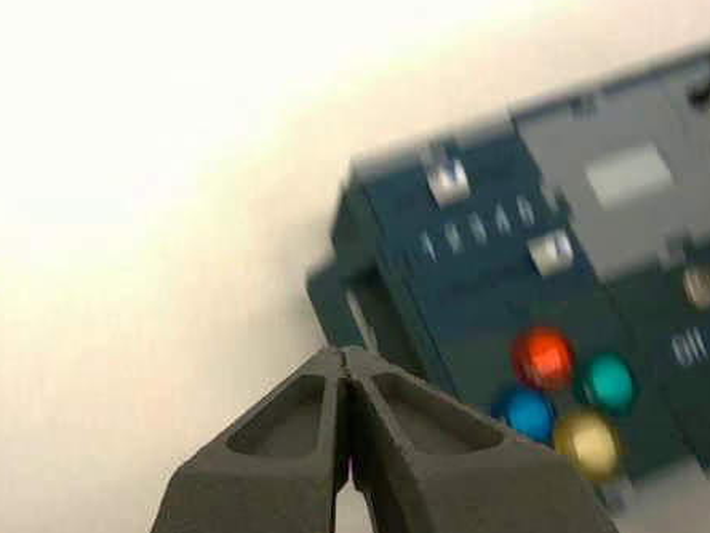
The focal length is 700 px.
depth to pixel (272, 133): 48.2 centimetres
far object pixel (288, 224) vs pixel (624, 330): pixel (288, 224)
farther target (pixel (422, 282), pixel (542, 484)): pixel (422, 282)
